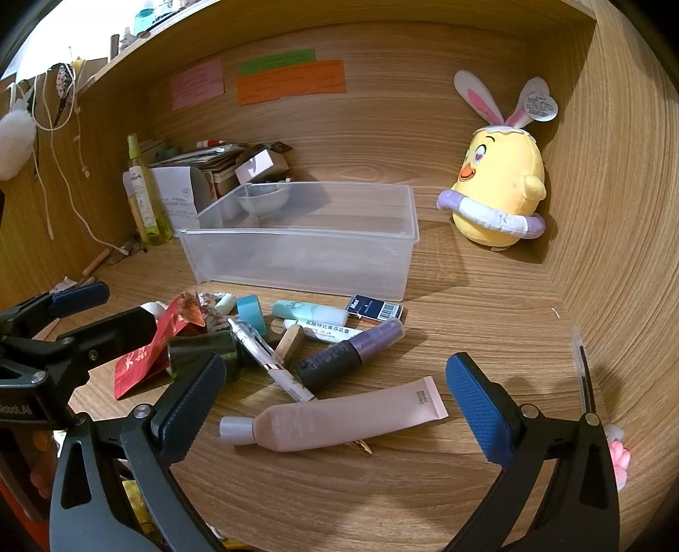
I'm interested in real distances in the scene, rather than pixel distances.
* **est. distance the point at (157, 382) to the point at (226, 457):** 10 cm
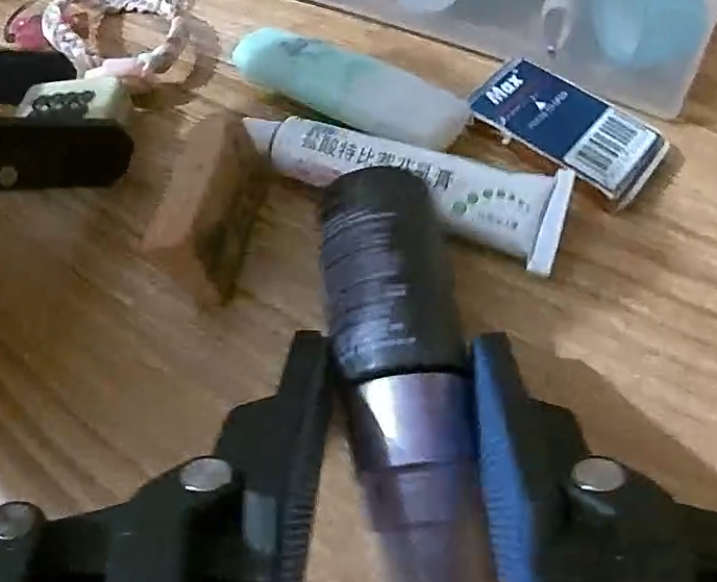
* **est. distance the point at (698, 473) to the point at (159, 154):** 16 cm
